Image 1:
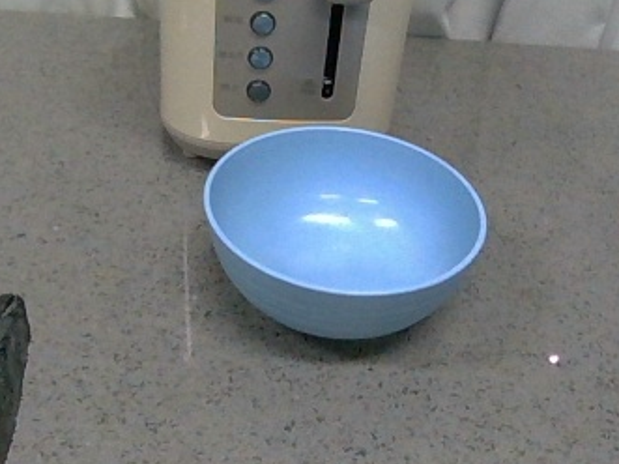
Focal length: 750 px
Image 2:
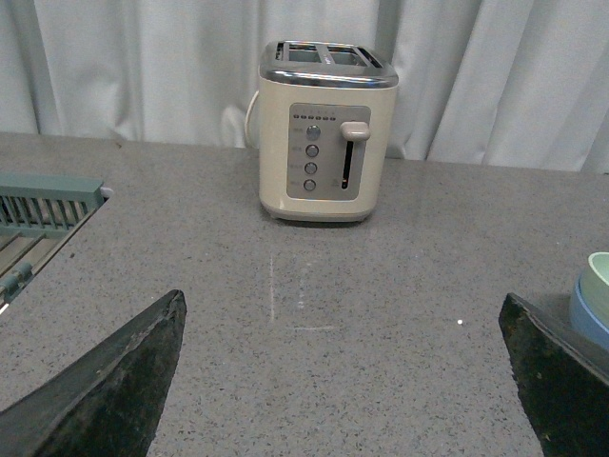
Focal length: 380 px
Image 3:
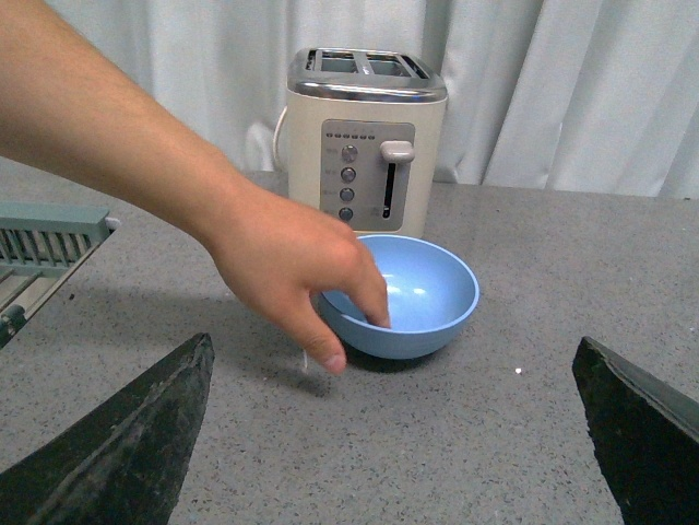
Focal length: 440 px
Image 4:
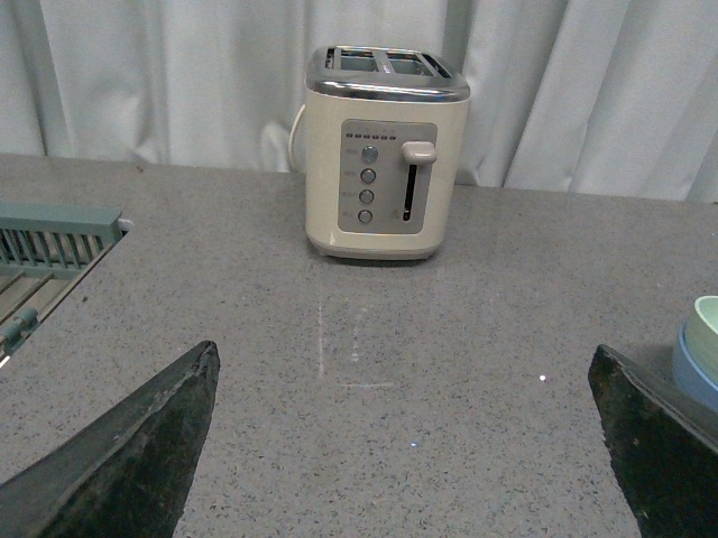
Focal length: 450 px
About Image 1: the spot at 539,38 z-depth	70 cm
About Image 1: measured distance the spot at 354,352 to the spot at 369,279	5 cm
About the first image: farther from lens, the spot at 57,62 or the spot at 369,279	The spot at 57,62
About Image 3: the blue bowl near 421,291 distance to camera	42 cm
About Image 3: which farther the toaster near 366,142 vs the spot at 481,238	The spot at 481,238
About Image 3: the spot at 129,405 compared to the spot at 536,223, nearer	The spot at 129,405
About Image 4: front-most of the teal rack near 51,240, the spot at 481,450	The spot at 481,450
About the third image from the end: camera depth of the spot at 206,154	68 cm
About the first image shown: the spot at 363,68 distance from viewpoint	44 cm
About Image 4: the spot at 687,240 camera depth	59 cm
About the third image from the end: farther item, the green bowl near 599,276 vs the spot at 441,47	The spot at 441,47
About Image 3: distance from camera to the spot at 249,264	24 cm
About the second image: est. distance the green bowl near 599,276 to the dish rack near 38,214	69 cm
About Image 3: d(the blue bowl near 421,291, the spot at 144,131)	28 cm
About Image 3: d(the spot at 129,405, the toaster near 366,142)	37 cm
